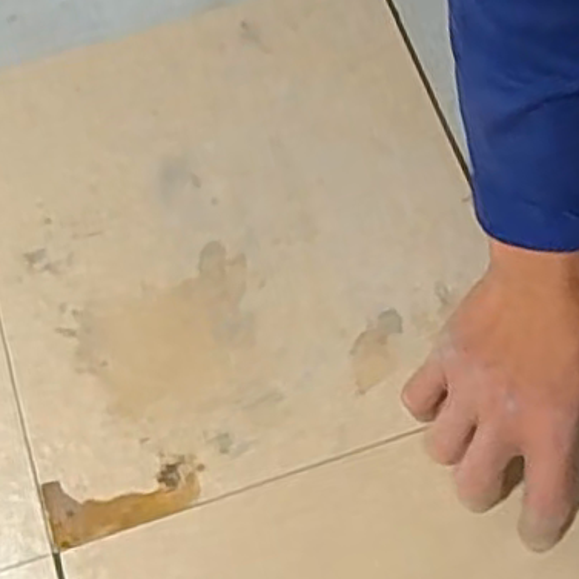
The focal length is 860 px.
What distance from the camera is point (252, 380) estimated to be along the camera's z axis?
51.0cm

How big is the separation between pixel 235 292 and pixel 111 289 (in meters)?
0.07

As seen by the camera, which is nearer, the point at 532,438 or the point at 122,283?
the point at 532,438

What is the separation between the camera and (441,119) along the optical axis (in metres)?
0.56

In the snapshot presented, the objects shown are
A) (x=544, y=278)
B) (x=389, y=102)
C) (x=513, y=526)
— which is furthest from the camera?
(x=389, y=102)

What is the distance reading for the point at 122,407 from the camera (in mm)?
502

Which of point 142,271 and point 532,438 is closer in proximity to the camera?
point 532,438

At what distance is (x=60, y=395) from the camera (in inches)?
19.78

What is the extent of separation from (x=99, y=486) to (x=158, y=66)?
0.26 metres

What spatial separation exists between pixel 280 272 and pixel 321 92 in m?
0.13

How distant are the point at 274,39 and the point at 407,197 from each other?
0.14 m

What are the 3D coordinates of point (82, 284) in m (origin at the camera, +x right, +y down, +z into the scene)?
(-0.125, -0.003, 0.514)

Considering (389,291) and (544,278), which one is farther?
(389,291)

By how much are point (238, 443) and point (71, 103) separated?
0.777 feet

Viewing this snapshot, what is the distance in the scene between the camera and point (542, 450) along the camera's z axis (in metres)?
0.45

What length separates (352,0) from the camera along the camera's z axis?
1.867 feet

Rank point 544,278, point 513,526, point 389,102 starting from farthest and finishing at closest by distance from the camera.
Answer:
1. point 389,102
2. point 513,526
3. point 544,278

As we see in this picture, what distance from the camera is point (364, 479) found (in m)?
0.50

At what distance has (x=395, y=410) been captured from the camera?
508mm

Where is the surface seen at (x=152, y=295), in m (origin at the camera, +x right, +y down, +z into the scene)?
(-0.082, 0.003, 0.515)

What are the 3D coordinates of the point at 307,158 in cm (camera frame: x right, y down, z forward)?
(1.1, -8.4, 54.5)

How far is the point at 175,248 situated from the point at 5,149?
0.13m

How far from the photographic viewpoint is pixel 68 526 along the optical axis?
1.589 feet
